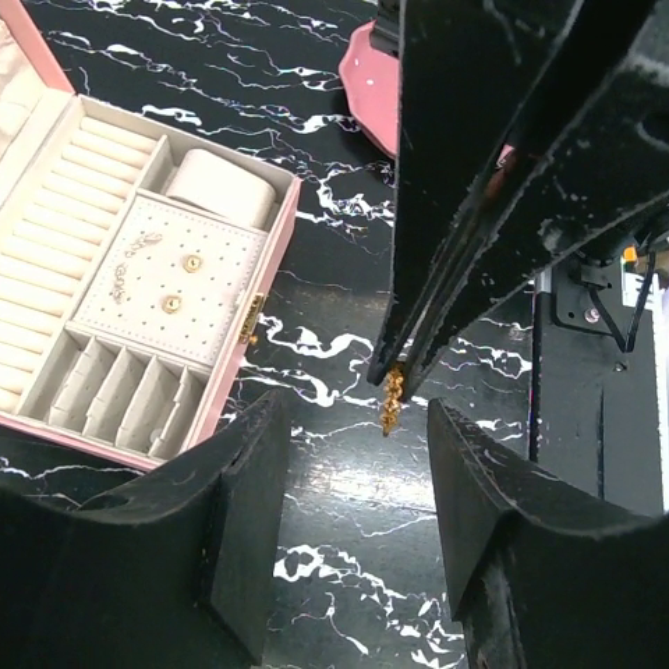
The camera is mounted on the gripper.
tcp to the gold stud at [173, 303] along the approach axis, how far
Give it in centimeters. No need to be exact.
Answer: 17
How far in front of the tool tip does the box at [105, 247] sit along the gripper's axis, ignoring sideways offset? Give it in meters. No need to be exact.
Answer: 0.20
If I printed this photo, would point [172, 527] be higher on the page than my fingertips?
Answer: no
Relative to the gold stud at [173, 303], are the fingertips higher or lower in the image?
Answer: lower
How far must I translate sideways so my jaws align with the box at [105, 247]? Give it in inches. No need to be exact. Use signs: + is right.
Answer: -7
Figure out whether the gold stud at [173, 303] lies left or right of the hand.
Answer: left
